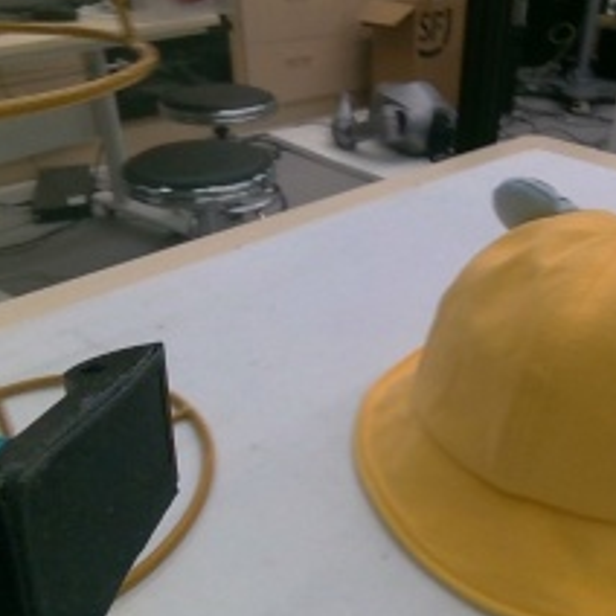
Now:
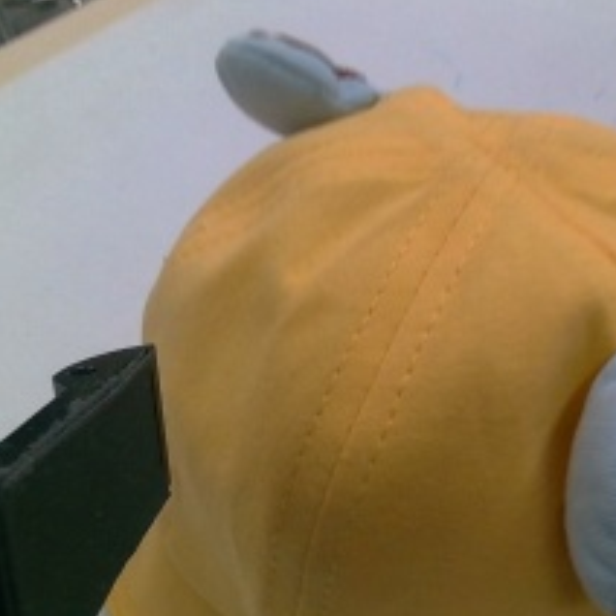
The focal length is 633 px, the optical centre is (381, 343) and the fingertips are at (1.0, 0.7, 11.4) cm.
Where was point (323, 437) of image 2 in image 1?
[560, 317]
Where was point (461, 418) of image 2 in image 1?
out of view
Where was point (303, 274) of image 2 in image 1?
[552, 259]
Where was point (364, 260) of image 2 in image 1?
[581, 255]
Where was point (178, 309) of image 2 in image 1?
[476, 281]
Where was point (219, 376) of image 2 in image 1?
[499, 306]
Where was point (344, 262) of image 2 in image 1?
[571, 255]
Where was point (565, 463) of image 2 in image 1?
out of view
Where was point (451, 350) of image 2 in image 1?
out of view
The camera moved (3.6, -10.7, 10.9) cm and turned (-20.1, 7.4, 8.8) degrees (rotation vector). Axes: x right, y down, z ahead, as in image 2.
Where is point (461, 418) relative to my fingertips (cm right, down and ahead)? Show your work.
Match in image 1: out of view, so can't triangulate
Depth ~ 9.9 cm
Right of the camera = (x - centre x) * depth / focal length = (461 - 381) * 9.9 / 633 = 1.3 cm
Down from the camera = (y - centre y) * depth / focal length = (418 - 343) * 9.9 / 633 = 1.2 cm
From the fingertips = (right, down, depth) - fingertips = (1.3, 1.2, 9.9) - (1.0, 0.7, 11.4) = (0.3, 0.5, -1.5) cm
Between the fingers? yes
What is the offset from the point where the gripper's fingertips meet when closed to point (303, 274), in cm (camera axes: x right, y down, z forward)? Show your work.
Match in image 1: (552, 259)
Lens distortion: small
Without the rotation = (552, 259) rotated by (20.1, -7.4, -8.8) degrees = (447, -5)
Shift in y = -5 - 274 = -279 px
Pixels from centre = -5 - 343 = -348 px
Depth = (focal length * move down - pixels from centre * move ahead) / shift = (633 * (-10.7) - (-348) * 10.9) / (-279) = (-6773.1 - (-3793.2)) / (-279) = -2979.9 / (-279) = 10.7 cm
Right of the camera = (x - centre x) * depth / focal length = (303 - 381) * 10.7 / 633 = -1.3 cm
Down from the camera = (y - centre y) * depth / focal length = (274 - 343) * 10.7 / 633 = -1.2 cm
From the fingertips = (right, down, depth) - fingertips = (-1.3, -1.2, 10.7) - (1.0, 0.7, 11.4) = (-2.3, -1.9, -0.7) cm
Between the fingers? no
